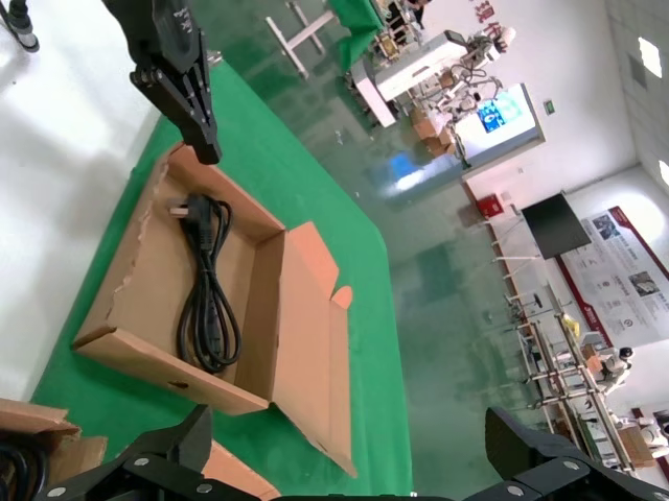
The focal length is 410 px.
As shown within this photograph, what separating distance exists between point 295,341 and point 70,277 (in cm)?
24.5

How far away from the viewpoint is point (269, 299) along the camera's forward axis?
19.42 inches

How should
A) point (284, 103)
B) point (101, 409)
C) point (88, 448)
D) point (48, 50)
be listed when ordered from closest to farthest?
point (88, 448) < point (101, 409) < point (48, 50) < point (284, 103)

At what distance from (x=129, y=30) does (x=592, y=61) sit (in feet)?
22.101

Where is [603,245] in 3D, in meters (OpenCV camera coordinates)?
(3.621, -0.094, 5.502)

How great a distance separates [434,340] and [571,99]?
4.629 m

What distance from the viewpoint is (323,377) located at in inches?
21.70

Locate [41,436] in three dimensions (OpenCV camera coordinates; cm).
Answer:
(-19.6, 12.2, 26.8)

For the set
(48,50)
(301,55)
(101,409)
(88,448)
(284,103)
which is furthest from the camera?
(301,55)

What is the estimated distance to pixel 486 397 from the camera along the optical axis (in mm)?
3459

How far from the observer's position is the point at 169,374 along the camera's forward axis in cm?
34.1

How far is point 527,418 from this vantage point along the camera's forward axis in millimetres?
3983

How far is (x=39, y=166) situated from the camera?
1.235 ft

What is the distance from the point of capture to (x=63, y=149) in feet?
1.327

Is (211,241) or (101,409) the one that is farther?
(211,241)

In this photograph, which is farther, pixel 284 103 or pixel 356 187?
pixel 356 187

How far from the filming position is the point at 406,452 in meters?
0.667

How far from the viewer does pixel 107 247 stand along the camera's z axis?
0.388 metres

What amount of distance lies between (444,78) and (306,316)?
4.964 metres

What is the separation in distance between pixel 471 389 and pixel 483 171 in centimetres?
402.6

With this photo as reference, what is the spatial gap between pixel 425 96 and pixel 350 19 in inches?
82.44

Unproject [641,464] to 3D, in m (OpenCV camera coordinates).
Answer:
(2.793, 1.950, 3.714)

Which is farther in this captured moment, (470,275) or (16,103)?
(470,275)
